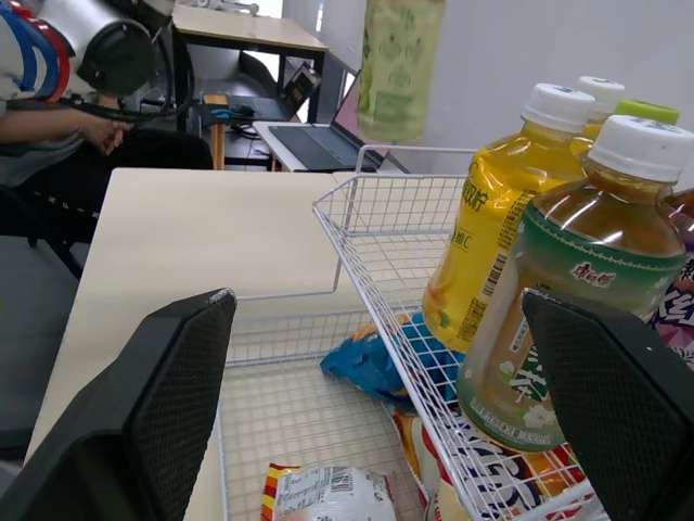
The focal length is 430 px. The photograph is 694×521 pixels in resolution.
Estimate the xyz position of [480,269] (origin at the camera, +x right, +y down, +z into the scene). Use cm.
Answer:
(7.0, 0.4, 22.7)

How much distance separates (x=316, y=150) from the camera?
120.6 centimetres

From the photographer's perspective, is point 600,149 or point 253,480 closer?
point 600,149

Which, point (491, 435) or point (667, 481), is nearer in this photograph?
point (667, 481)

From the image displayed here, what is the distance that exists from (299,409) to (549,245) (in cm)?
28.1

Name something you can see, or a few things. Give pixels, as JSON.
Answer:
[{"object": "desk", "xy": [163, 250]}]

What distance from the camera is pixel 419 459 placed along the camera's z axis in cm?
30.6

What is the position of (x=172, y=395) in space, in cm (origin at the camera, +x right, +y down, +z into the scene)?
(-2.8, 2.1, 6.7)

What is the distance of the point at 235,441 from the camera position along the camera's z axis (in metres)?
0.340

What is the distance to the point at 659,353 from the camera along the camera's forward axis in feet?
0.222

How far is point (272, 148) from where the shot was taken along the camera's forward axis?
118.4 cm

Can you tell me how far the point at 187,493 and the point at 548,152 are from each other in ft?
0.669

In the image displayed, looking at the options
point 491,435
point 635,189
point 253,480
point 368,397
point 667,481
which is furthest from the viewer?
point 368,397

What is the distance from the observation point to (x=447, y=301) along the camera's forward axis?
0.815 ft

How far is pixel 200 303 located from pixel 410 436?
0.906 feet

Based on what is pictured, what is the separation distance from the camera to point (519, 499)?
0.786 ft

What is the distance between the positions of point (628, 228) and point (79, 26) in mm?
362

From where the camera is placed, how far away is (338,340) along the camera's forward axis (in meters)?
0.445
